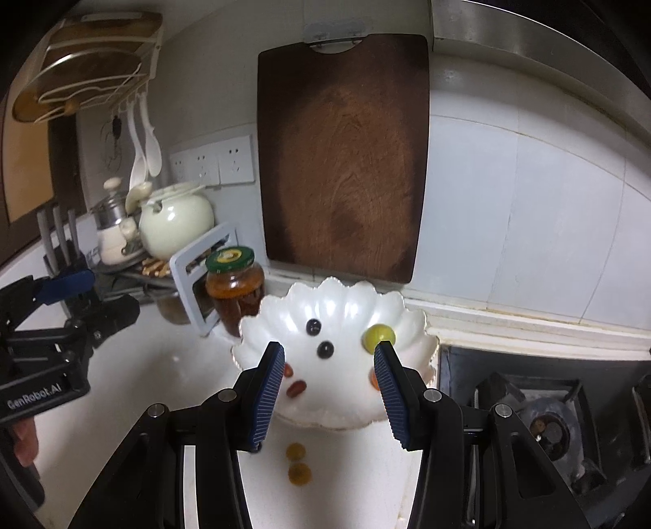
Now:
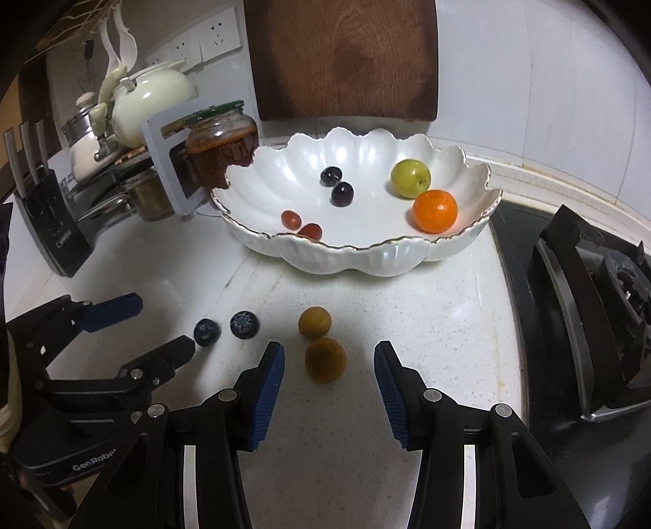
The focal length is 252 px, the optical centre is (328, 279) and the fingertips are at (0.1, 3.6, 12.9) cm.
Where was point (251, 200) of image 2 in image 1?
[257, 349]
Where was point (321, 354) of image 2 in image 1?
[297, 472]
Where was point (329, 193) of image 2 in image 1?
[316, 344]
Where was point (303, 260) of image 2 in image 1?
[290, 414]
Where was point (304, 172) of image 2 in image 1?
[299, 321]
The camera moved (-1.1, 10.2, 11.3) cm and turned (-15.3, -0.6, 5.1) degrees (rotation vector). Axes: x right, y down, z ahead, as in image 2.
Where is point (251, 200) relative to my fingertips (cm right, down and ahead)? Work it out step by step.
In image 1: (257, 349)
Lens distortion: too large to triangulate
Depth: about 26.1 cm
Right of the camera: about -8.6 cm
Down from the camera: about -8.8 cm
From the fingertips = (right, down, depth) - fingertips = (-8.6, -8.8, 26.1) - (0.1, 3.6, 12.9) = (-8.7, -12.4, 13.2) cm
Would closing now pinch that exact spot? no
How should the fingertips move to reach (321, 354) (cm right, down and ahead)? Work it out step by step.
In image 1: (297, 472)
Lens distortion: too large to triangulate
Depth: about 14.5 cm
Right of the camera = (x - centre x) * depth / focal length = (321 - 328) * 14.5 / 252 = -0.4 cm
Down from the camera = (y - centre y) * depth / focal length = (354 - 279) * 14.5 / 252 = 4.3 cm
From the fingertips = (right, down, depth) - fingertips = (-0.4, 4.3, 14.5) - (0.1, 3.6, 12.9) = (-0.5, 0.7, 1.6) cm
Would closing now pinch that exact spot? maybe
